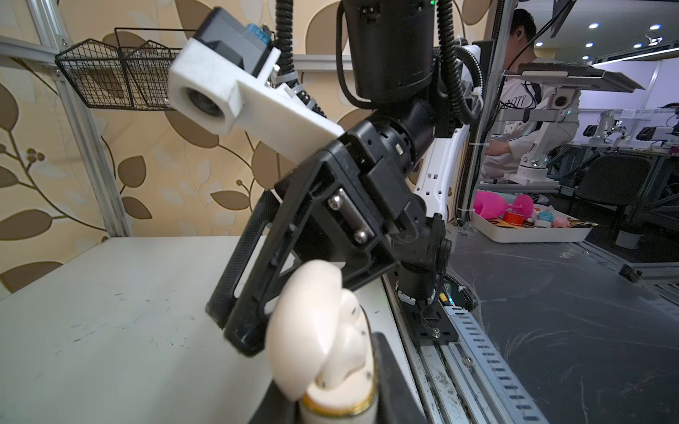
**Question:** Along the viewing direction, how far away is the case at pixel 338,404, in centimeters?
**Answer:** 5.6 cm

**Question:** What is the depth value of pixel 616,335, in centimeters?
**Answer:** 36.2 cm

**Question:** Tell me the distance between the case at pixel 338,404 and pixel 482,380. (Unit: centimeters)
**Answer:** 34.2 cm

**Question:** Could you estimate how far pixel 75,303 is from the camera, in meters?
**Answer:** 0.422 m

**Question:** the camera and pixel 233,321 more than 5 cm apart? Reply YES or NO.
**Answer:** YES

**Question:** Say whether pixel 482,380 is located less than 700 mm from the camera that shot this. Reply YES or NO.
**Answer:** YES

